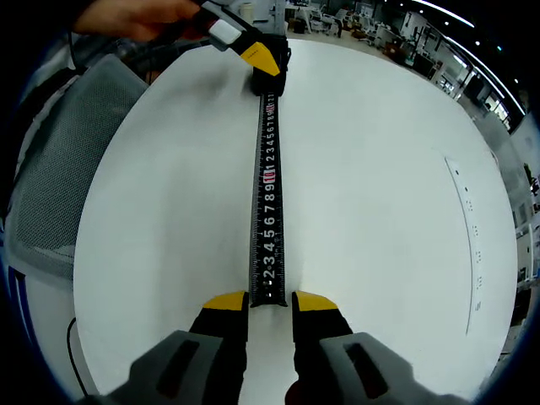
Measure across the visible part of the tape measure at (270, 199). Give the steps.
True size ≈ 2.3 cm
Edge pixels: (253, 200), (281, 199)
Size in pixels = √((281 − 253)² + (200 − 199)²) = 28 px
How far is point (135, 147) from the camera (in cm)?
18.3
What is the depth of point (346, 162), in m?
0.174
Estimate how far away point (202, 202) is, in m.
0.154
